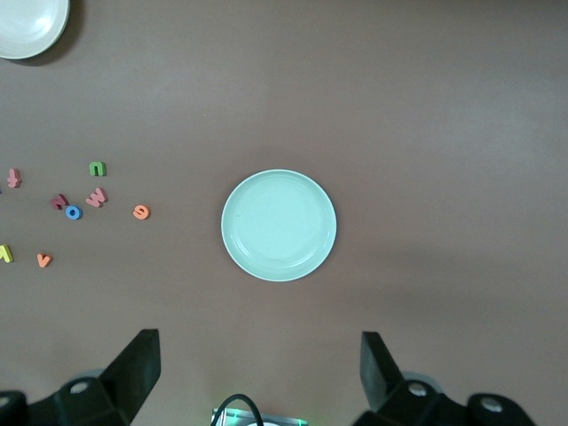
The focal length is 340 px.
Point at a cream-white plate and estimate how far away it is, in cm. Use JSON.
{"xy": [32, 24], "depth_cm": 55.6}
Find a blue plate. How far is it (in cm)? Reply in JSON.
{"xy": [279, 224], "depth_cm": 61.3}
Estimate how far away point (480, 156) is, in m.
0.586
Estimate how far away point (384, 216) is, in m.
0.612
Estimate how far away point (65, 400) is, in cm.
10.0
